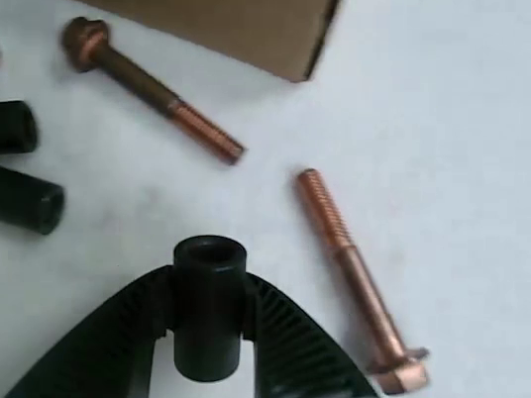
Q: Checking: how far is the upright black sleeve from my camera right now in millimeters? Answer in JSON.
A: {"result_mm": 119}
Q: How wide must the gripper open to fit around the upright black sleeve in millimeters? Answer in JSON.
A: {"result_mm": 19}
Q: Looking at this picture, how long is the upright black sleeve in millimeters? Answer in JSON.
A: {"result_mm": 42}
